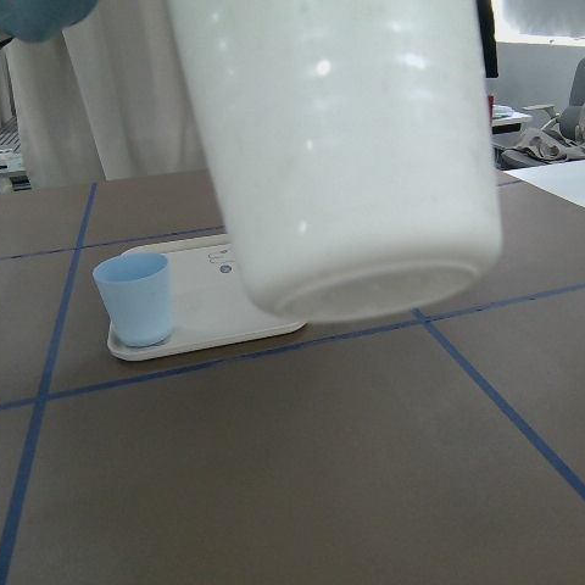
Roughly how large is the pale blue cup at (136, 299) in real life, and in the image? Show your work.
Actual size ~ 10.1 cm
Edge pixels: (128, 255), (146, 345)
Apparent size = sqrt((146 - 128)**2 + (345 - 255)**2) = 92 px
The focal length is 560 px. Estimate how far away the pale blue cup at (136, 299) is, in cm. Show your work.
Depth = focal length * actual size / apparent size = 560 * 10.1 / 92 = 61.5 cm
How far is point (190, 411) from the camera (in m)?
0.510
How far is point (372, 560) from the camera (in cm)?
36.5
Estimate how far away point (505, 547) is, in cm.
36.8
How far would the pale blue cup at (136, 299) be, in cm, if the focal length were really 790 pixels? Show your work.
Depth = focal length * actual size / apparent size = 790 * 10.1 / 92 = 86.7 cm
